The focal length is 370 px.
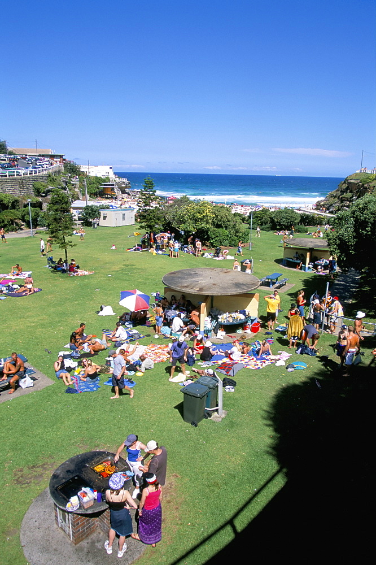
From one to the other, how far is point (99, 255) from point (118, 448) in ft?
70.5

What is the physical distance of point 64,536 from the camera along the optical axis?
17.5 ft

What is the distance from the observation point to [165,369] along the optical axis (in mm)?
10836

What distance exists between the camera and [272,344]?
505 inches

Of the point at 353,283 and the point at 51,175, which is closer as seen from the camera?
the point at 353,283

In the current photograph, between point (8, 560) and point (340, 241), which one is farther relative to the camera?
point (340, 241)

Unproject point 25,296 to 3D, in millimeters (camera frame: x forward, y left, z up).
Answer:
(17375, 7687, -679)

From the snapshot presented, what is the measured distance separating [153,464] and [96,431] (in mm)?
2245

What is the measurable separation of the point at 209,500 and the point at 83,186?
2896 inches

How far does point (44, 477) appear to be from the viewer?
6543 mm

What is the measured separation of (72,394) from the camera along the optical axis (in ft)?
30.5

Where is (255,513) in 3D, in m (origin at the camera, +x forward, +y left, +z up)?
(5.84, -1.07, -3.67)

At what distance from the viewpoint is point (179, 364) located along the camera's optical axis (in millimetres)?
10859

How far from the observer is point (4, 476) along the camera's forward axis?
21.5ft

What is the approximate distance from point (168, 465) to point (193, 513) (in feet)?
3.73

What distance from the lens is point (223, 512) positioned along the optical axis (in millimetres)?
5883

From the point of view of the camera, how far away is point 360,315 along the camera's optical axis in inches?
459

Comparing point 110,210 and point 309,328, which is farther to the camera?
point 110,210

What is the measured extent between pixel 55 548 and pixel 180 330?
852 centimetres

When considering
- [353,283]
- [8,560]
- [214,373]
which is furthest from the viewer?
[353,283]

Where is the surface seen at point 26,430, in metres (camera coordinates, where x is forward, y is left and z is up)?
(7.82, 3.44, -3.14)

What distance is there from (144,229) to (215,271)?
60.5 feet

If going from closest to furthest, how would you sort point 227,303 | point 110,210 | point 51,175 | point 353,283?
point 227,303 < point 353,283 < point 110,210 < point 51,175
